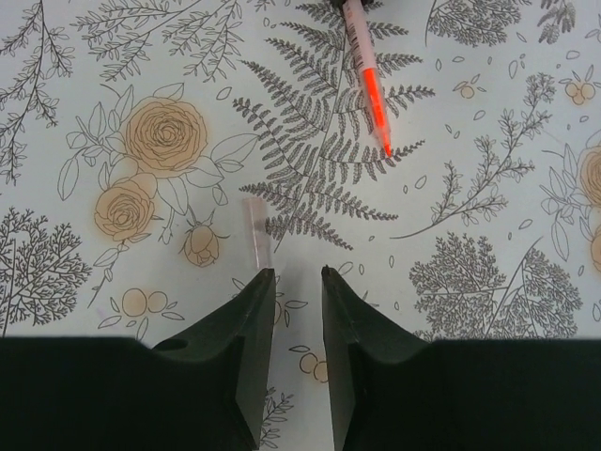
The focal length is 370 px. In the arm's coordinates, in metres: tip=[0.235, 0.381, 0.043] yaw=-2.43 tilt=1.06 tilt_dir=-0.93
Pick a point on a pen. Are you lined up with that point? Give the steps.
Pen: at (360, 38)
Going straight down, the gripper lands at: (291, 280)
Offset right in the image: about 0.033 m
Offset up in the image: about 0.122 m
Image right, in the arm's axes = (cos(yaw), sin(yaw)) = (cos(-2.43), sin(-2.43)) = (-0.757, -0.653)
Image up, in the arm's axes = (-sin(yaw), cos(yaw)) = (0.653, -0.757)
Move = offset right * image right + offset up * image up = 0.033 * (-0.757, -0.653) + 0.122 * (0.653, -0.757) = (0.055, -0.114) m
New position = tip + move = (0.235, 0.381) + (0.055, -0.114) = (0.290, 0.267) m
Distance to move = sqrt(0.055^2 + (-0.114)^2) = 0.127 m
Lined up (within 0.02 m)? 0.127 >= 0.02, so no
